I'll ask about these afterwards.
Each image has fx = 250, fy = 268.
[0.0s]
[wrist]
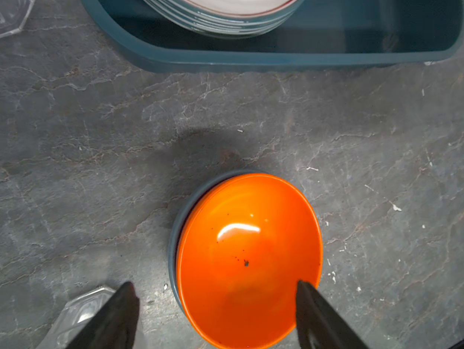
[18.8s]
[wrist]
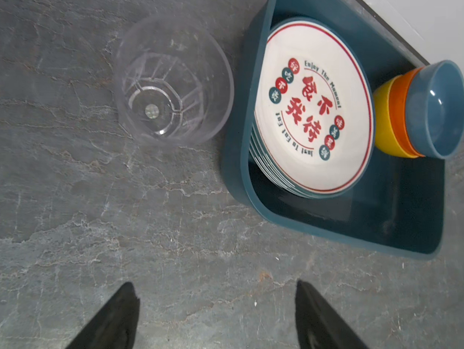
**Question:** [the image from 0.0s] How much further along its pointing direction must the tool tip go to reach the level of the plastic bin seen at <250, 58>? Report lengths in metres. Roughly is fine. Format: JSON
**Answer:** {"result_m": 0.11}

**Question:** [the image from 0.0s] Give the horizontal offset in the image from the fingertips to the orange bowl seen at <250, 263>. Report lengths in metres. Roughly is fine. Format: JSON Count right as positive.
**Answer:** {"right_m": 0.03}

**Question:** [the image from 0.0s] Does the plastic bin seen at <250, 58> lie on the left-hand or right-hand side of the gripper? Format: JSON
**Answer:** {"result": "right"}

